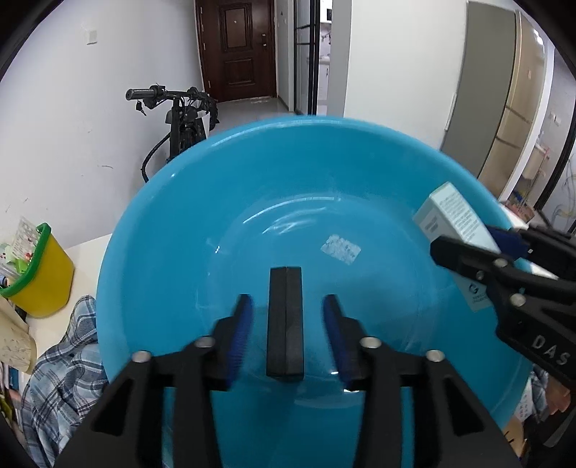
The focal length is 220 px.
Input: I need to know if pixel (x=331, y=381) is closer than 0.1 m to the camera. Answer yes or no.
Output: no
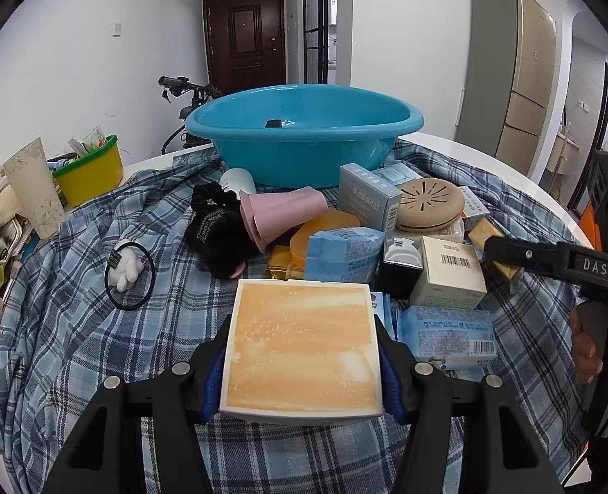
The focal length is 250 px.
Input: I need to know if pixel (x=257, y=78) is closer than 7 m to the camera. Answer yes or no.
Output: yes
